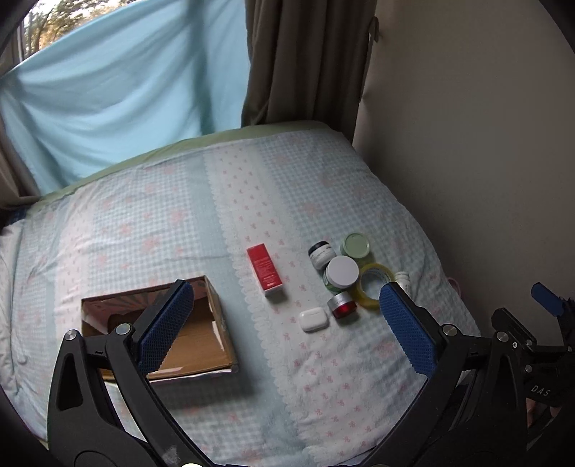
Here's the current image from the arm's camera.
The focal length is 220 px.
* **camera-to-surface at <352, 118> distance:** 88.0 cm
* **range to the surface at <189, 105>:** 81.7 cm
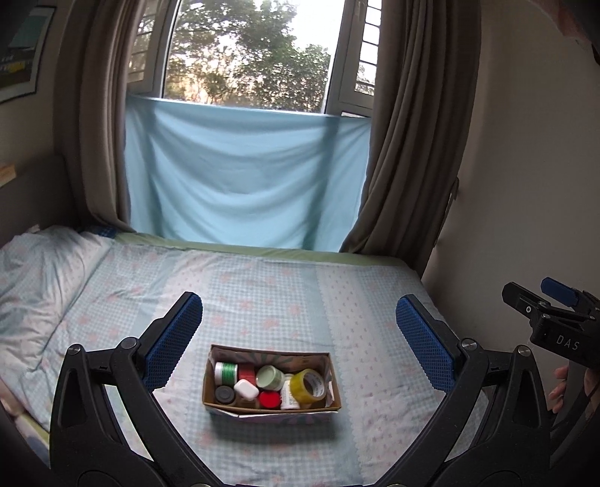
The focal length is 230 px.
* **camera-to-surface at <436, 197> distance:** 101.6 cm
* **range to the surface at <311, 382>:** 54.0 cm
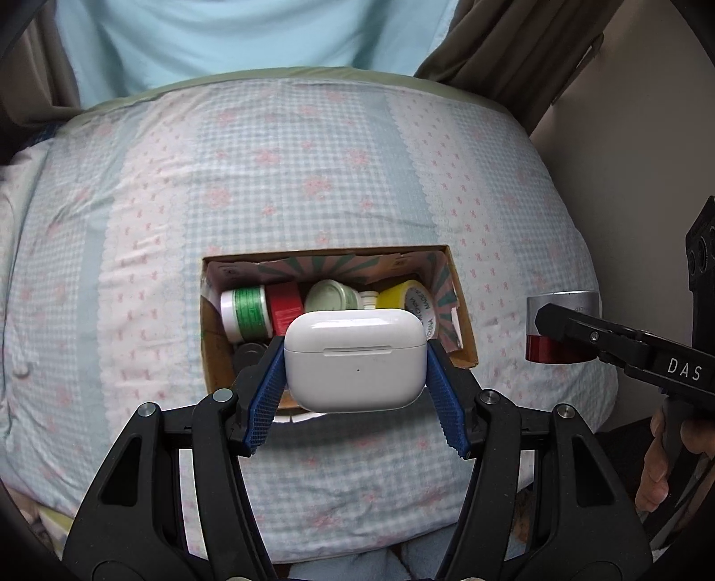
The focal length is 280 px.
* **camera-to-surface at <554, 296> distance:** 13.4 cm
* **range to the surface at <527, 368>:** 42.9 cm
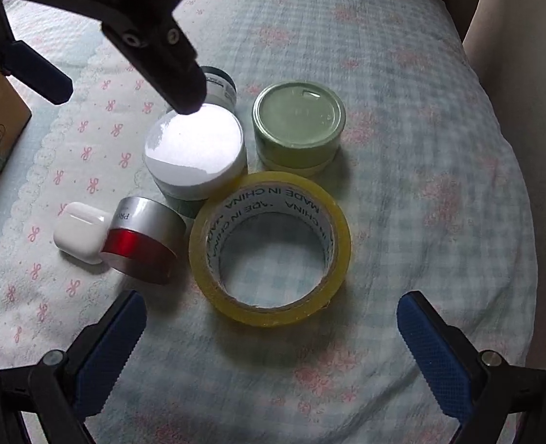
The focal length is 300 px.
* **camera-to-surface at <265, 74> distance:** 27.7 cm
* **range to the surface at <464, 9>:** 46.0 cm
